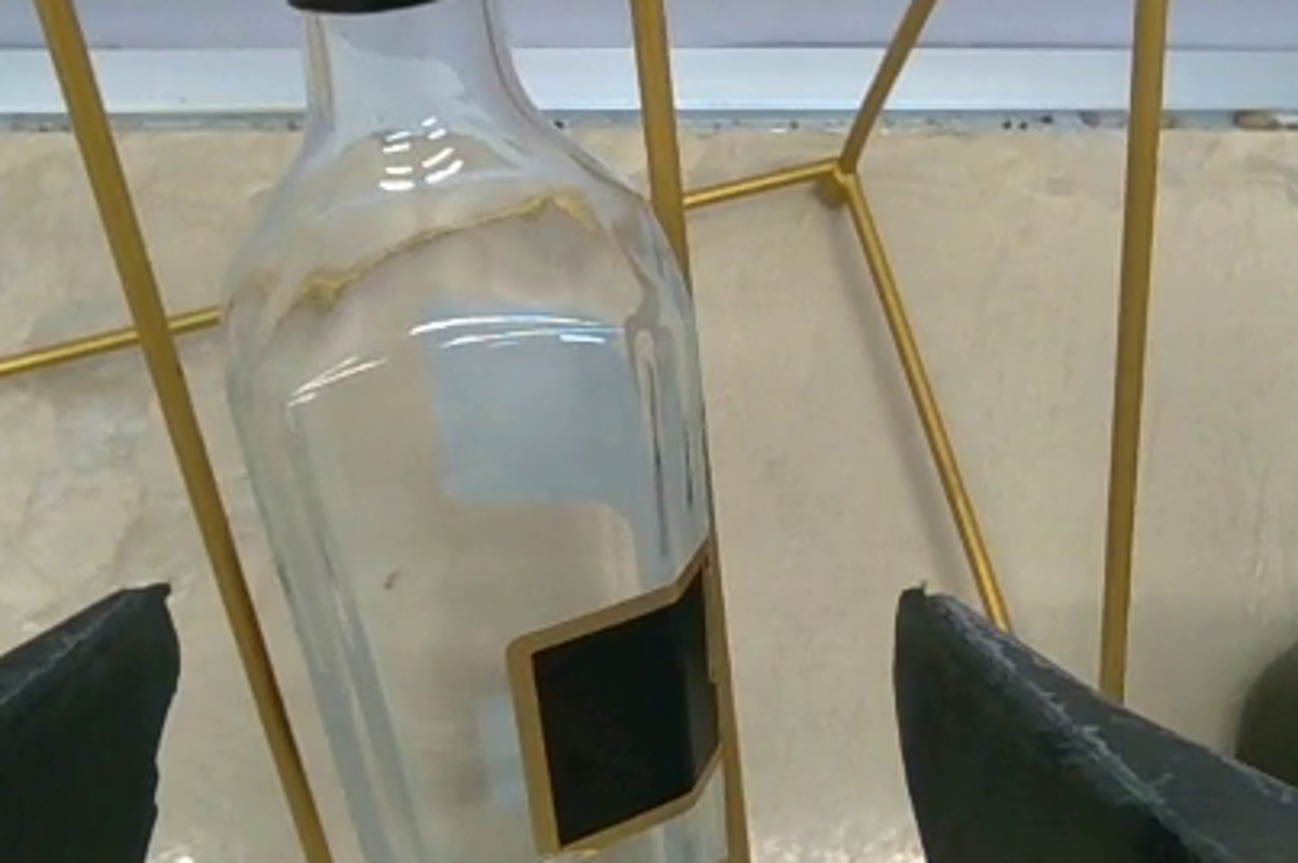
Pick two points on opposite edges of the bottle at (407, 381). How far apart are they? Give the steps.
Actual size ≈ 6.8 cm
Edges: (233, 398), (698, 354)
Size in the image = √((698 - 233)² + (398 - 354)²) = 467 px
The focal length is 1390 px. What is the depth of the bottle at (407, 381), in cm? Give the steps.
Depth = focal length · actual size / size in the image = 1390 · 6.8 / 467 = 20.2 cm
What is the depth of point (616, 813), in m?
0.229
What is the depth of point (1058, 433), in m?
0.377
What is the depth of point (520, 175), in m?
0.196
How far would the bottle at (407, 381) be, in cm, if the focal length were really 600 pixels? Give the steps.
Depth = focal length · actual size / size in the image = 600 · 6.8 / 467 = 8.7 cm
